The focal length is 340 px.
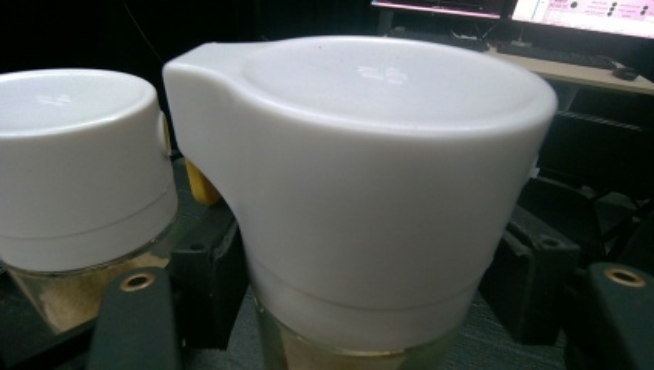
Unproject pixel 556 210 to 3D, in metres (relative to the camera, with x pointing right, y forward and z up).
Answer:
(0.747, 1.082, -0.084)

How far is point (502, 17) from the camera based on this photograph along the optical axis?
1.39 m

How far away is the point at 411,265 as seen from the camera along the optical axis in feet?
0.20

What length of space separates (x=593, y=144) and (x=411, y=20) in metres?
1.05

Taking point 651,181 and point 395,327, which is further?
point 651,181

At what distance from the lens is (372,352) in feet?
0.24

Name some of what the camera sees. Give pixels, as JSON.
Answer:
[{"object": "jar", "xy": [363, 201]}]

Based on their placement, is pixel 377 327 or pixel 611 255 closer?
pixel 377 327

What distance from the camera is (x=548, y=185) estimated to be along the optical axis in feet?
3.98

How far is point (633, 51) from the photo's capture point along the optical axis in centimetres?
140.0

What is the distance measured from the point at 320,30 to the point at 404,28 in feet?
1.71

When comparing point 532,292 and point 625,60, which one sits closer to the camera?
point 532,292

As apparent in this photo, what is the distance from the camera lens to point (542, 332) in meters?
0.07

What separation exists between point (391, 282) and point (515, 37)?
5.640 ft

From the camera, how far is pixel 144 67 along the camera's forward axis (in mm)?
1309

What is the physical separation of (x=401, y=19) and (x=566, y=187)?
100.8 centimetres

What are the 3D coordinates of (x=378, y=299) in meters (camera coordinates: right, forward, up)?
(0.010, 0.066, -0.023)

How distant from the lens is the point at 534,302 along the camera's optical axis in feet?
0.23
